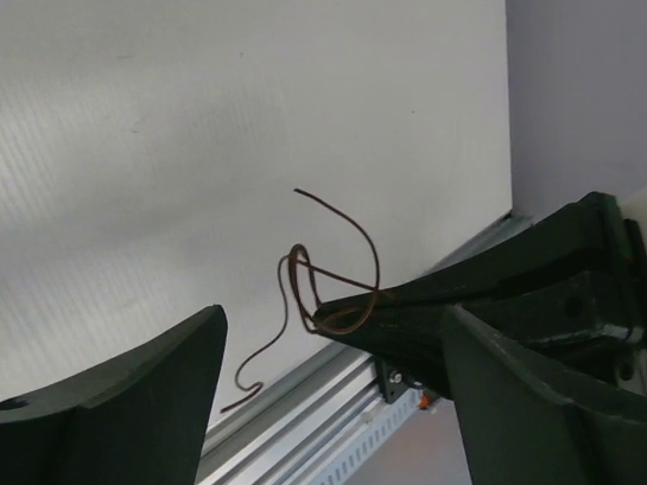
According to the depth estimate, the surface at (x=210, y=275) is 34 cm from the camera.
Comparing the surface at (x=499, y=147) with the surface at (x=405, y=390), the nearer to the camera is the surface at (x=405, y=390).
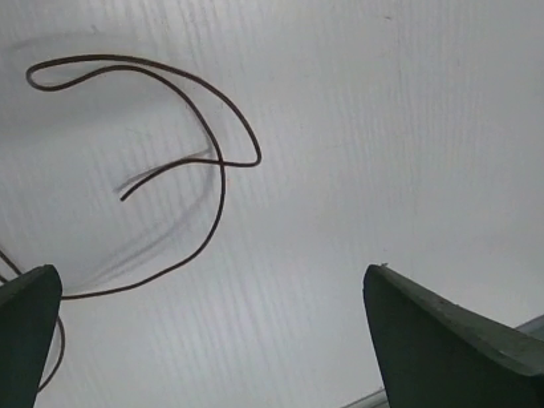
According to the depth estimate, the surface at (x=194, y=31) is 21 cm from the camera.
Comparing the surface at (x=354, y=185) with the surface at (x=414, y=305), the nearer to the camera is the surface at (x=414, y=305).
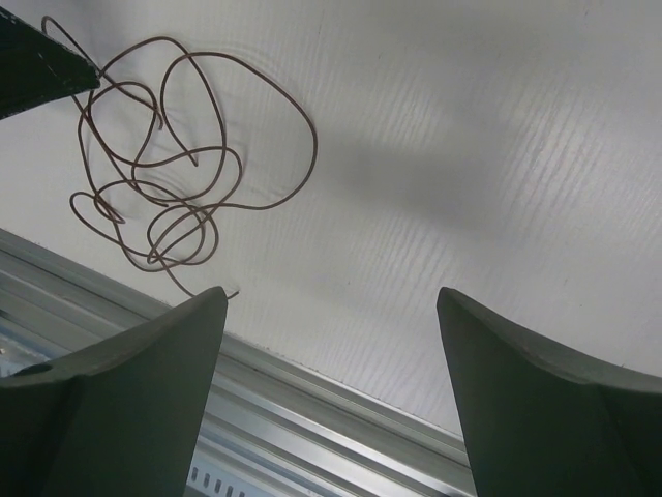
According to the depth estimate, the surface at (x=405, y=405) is 26 cm from the camera.
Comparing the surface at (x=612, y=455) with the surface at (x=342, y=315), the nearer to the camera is the surface at (x=612, y=455).
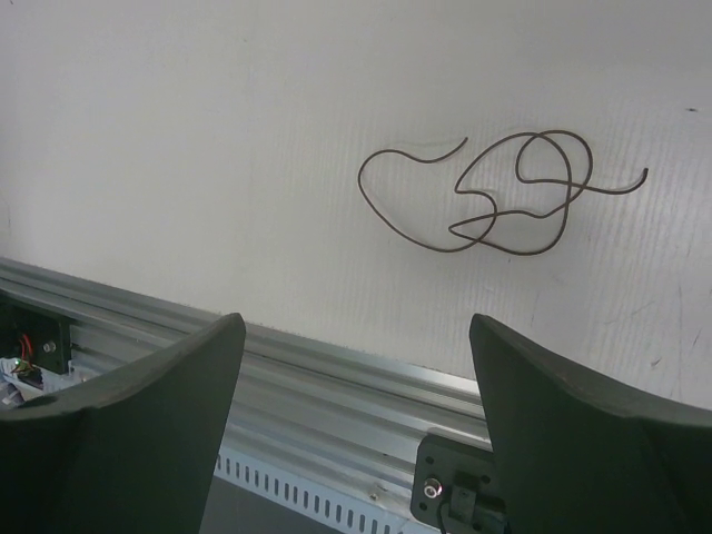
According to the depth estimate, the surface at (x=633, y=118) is 24 cm from the camera.
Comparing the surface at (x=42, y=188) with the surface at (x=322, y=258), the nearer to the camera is the surface at (x=322, y=258).
